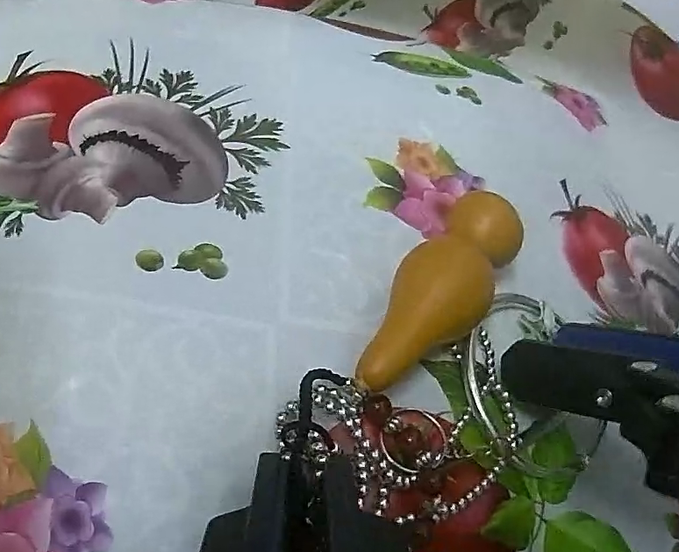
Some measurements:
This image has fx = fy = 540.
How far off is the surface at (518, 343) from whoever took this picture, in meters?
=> 0.156
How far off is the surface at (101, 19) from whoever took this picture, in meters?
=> 0.199
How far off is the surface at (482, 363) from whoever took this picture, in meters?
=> 0.167
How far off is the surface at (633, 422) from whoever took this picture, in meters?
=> 0.112
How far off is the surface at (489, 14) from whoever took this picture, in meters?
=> 0.377
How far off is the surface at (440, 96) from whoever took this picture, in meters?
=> 0.242
